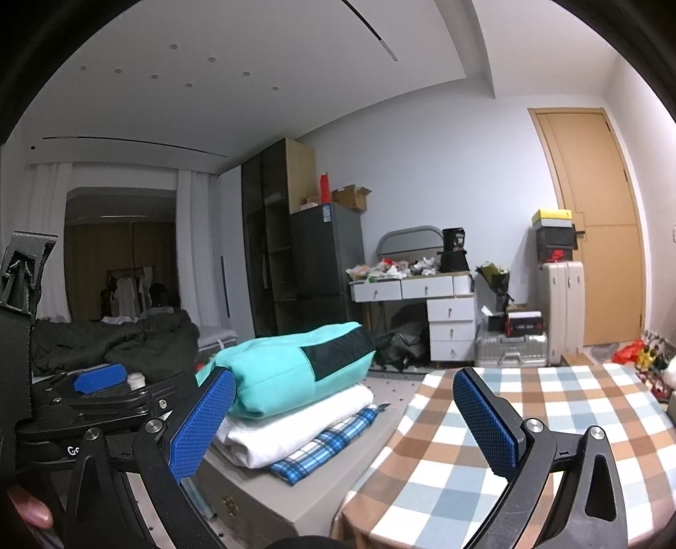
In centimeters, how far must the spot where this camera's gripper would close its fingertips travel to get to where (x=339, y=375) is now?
25.2

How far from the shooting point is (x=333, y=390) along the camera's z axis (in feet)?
1.22

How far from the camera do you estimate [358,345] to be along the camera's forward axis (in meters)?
0.41

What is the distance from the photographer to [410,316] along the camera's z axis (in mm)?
2090

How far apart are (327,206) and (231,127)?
138.9 cm

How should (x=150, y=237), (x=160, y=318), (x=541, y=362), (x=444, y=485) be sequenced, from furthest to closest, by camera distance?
(x=150, y=237)
(x=160, y=318)
(x=541, y=362)
(x=444, y=485)

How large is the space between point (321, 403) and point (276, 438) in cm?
9.6

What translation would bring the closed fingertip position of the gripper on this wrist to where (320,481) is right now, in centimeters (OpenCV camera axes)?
(-3.0, 22.6, 16.1)

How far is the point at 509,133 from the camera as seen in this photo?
1.55m

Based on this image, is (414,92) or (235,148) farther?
(235,148)

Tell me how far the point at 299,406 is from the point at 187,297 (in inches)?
117.63

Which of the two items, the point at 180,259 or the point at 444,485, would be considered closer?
the point at 444,485

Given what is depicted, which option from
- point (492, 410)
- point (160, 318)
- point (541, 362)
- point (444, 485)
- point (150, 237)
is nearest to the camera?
point (492, 410)

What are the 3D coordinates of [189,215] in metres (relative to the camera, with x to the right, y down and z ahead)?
(-1.927, -0.970, 2.766)

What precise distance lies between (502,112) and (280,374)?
2.54 m

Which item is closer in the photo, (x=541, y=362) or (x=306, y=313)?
(x=541, y=362)

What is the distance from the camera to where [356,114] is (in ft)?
7.49

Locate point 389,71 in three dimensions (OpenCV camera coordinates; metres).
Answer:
(0.395, -1.846, 1.551)

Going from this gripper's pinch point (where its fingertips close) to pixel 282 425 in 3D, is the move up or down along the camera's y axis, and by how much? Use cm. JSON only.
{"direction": "down", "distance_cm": 14.1}

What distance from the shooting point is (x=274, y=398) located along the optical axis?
286 mm

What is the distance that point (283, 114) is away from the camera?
206.6cm

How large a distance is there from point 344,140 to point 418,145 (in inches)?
32.58

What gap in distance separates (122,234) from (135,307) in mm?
1264

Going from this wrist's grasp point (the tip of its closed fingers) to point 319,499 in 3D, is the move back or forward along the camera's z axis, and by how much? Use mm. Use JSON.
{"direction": "forward", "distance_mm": 127}

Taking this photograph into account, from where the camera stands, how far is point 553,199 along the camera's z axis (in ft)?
4.80

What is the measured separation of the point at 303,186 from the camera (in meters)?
2.48

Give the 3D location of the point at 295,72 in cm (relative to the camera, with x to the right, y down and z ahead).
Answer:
(-35.9, -171.8, 146.6)
